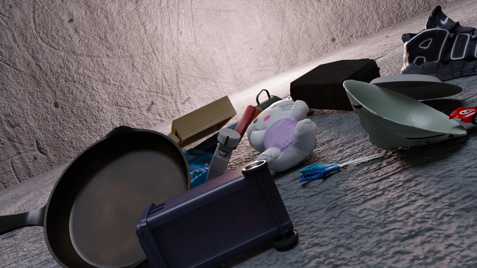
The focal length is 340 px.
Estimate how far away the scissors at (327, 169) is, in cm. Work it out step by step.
Opposite edges: (298, 170), (383, 155)
Physical size parallel to the image plane ≈ 12.6 cm
Apparent size = √((383 - 298)² + (170 - 155)²) = 86 px
Depth = focal length · physical size / apparent size = 340 · 12.6 / 86 = 49.8 cm
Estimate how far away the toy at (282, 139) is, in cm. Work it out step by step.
Opposite edges: (253, 148), (313, 122)
Physical size parallel to the image plane ≈ 12.6 cm
Apparent size = √((313 - 253)² + (148 - 122)²) = 65 px
Depth = focal length · physical size / apparent size = 340 · 12.6 / 65 = 65.9 cm
